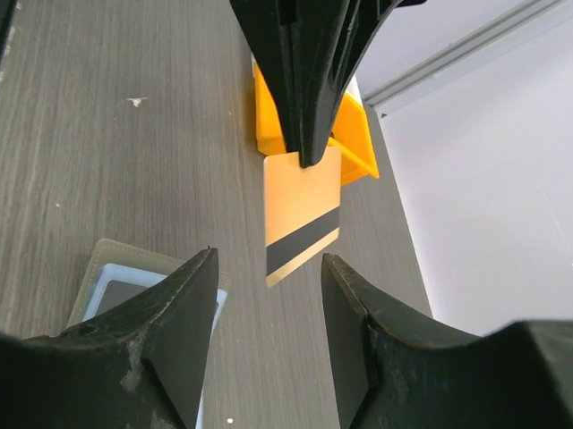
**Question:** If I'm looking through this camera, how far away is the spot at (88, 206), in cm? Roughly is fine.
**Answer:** approximately 27 cm

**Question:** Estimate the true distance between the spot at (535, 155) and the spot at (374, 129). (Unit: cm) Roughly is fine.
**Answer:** approximately 31 cm

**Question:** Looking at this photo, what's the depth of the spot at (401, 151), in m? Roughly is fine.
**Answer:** approximately 0.88 m

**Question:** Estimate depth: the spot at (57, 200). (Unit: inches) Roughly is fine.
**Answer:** approximately 10 in

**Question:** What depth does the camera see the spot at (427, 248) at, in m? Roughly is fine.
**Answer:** approximately 0.78 m

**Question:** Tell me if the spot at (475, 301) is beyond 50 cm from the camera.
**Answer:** yes

